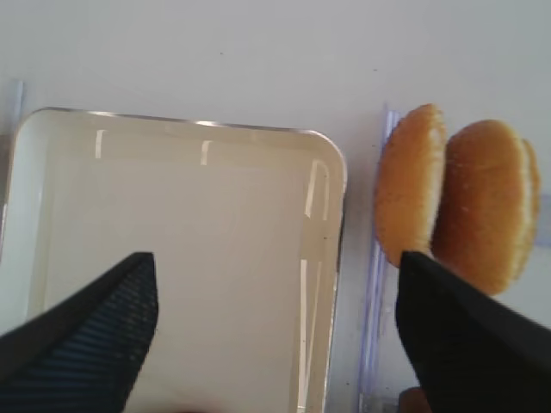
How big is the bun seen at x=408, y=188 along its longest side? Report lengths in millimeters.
82 millimeters
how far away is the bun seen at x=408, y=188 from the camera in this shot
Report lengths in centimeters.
20 centimeters
